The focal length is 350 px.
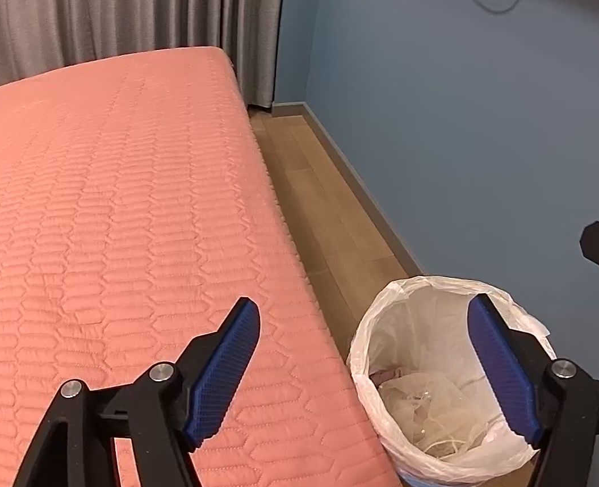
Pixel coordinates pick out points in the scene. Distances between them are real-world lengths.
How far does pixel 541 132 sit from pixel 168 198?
0.651 m

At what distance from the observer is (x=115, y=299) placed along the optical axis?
36.0 centimetres

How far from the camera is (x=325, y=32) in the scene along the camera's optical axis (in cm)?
130.6

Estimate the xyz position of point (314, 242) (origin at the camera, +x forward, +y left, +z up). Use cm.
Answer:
(114.0, -5.0, 0.4)

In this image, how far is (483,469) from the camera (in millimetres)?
231

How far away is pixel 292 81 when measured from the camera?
5.316 ft

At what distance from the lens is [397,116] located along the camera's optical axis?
0.960 metres

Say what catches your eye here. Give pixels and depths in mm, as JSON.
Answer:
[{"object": "salmon-pink bed", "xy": [90, 246], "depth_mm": 410}, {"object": "small trash bin", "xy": [414, 308], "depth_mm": 410}]

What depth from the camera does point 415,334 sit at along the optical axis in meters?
0.456

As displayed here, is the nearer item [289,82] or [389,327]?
[389,327]

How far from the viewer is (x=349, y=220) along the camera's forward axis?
1.214 m

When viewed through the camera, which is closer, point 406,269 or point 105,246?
point 105,246

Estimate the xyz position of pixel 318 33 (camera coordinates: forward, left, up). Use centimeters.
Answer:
(137.5, -5.5, 93.9)

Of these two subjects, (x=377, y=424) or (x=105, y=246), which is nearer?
(x=377, y=424)

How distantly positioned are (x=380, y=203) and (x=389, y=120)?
294mm

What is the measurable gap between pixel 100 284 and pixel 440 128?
801mm

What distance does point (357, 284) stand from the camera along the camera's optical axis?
102.5 centimetres

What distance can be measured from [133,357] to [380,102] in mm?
1001
